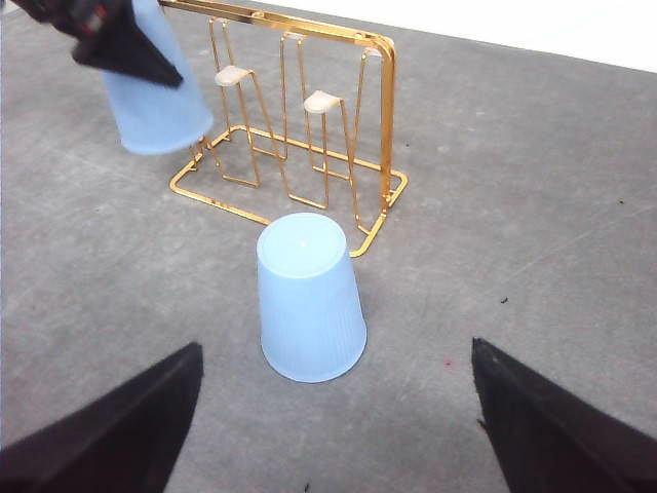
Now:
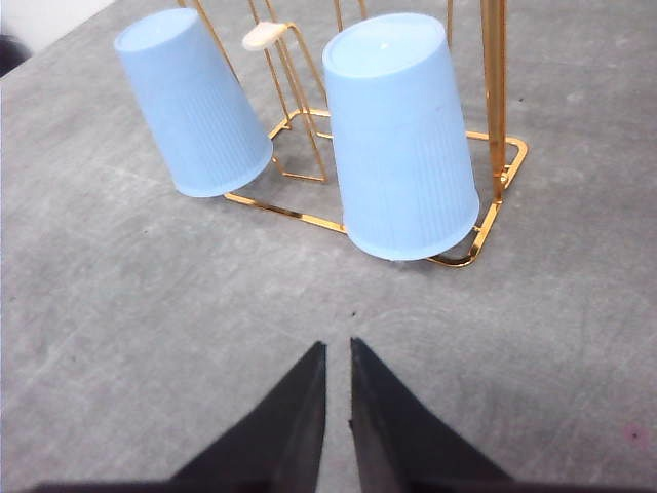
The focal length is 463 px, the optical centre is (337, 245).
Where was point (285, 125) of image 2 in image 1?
[226, 137]
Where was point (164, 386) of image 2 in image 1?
[119, 329]
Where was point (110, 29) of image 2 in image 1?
hidden
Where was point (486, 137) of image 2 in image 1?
[379, 169]
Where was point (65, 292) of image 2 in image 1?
[20, 253]
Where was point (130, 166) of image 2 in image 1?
[80, 153]
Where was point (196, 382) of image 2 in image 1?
[147, 327]
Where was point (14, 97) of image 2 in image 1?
out of view
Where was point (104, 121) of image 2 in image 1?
[51, 108]
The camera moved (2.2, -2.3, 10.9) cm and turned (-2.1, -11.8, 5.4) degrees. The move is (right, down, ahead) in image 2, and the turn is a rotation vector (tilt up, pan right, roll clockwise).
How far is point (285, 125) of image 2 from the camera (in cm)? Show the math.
Match in image 1: (226, 137)
Lens distortion: small
With the camera's turn undone = (226, 137) rotated by (2.1, 11.8, -5.4) degrees = (313, 129)
Disparity in x = 313 - 285 = 28 px
Pixels from centre = 313 - 337 = -24 px
Depth = (focal length · move right - pixels from centre · move ahead) / disparity = (463 · 2.2 - (-24) · 10.9) / 28 = (1018.6 - (-261.6)) / 28 = 1280.2 / 28 = 45.7 cm
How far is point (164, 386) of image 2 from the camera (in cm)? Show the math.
Match in image 1: (119, 329)
Lens distortion: small
With the camera's turn undone = (119, 329) rotated by (2.1, 11.8, -5.4) degrees = (235, 321)
Disparity in x = 235 - 164 = 71 px
Pixels from centre = 235 - 337 = -102 px
Depth = (focal length · move right - pixels from centre · move ahead) / disparity = (463 · 2.2 - (-102) · 10.9) / 71 = (1018.6 - (-1111.8)) / 71 = 2130.4 / 71 = 30.0 cm
